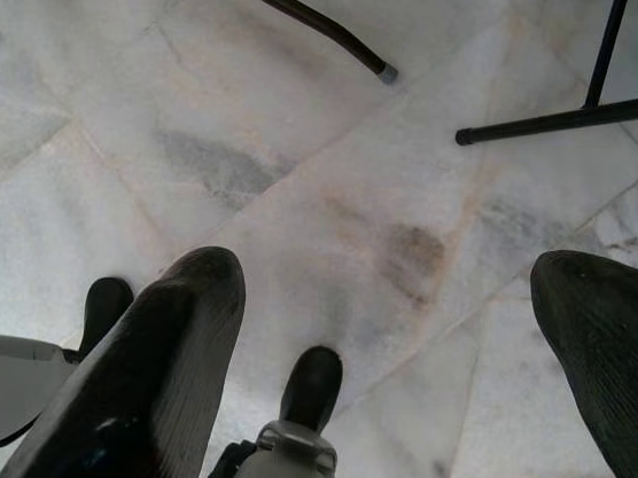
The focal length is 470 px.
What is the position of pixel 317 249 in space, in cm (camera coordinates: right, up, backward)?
(-0.3, -1.5, -67.3)

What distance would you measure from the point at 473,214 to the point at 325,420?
0.355 meters

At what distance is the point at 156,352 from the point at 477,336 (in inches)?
25.72

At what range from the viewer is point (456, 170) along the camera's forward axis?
0.679 meters

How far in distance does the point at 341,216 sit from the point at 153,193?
0.927ft

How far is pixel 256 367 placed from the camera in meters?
0.661

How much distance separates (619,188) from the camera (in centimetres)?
67.1

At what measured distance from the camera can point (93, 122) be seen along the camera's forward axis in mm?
704

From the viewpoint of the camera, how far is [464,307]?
2.162 ft

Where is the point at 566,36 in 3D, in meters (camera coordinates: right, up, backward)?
(0.375, 0.308, -0.695)

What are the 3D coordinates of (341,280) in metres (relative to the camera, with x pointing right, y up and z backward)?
(0.032, -0.060, -0.668)

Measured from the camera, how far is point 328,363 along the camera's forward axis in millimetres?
645

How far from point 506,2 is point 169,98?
1.765 feet

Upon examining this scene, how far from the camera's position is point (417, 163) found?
0.681 m

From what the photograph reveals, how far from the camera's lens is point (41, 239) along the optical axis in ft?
2.262

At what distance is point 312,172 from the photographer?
68.4 centimetres

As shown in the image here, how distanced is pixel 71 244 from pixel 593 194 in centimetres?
77.3

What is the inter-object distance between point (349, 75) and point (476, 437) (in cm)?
55.4
